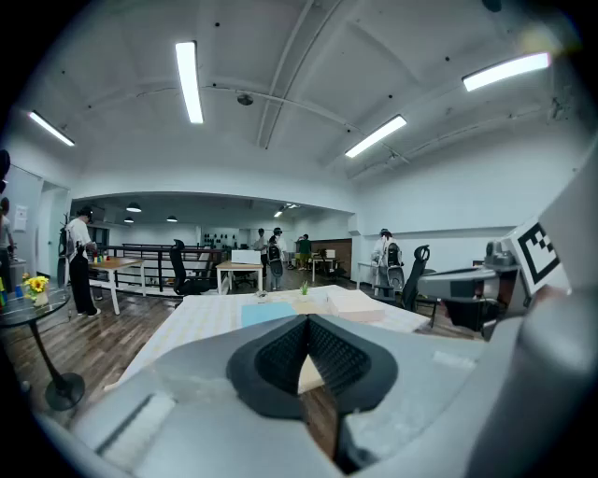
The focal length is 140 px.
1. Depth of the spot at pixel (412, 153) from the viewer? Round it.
Approximately 2.17 m.
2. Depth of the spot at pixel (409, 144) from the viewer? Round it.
Approximately 2.05 m.
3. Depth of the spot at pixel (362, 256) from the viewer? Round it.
Approximately 3.82 m.
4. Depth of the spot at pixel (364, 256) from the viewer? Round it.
Approximately 3.75 m.
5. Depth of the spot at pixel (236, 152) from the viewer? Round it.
Approximately 2.57 m.
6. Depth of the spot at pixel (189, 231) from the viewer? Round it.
Approximately 5.10 m.
